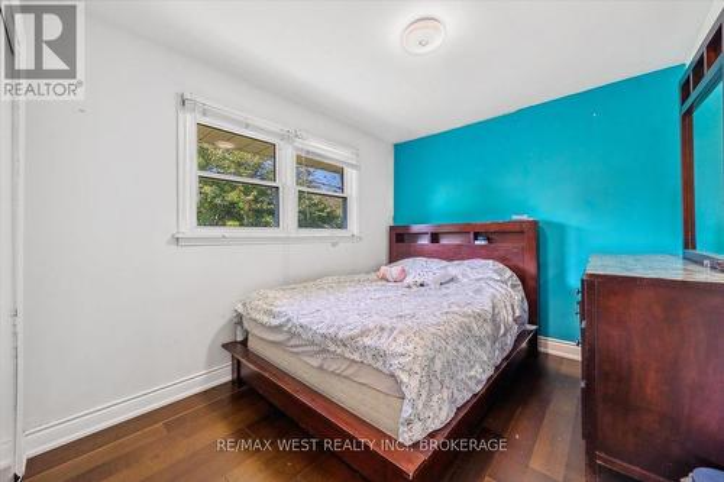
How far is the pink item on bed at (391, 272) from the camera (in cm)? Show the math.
Endpoints: (376, 273), (406, 274)
Real size ≈ 30.7 cm
Size in pixels = √((406 - 376)² + (274 - 273)²) = 30 px
Focal length ≈ 280 px
Distance from the camera = focal length · real size / size in pixels = 280 · 30.7 / 30 = 286.5 cm
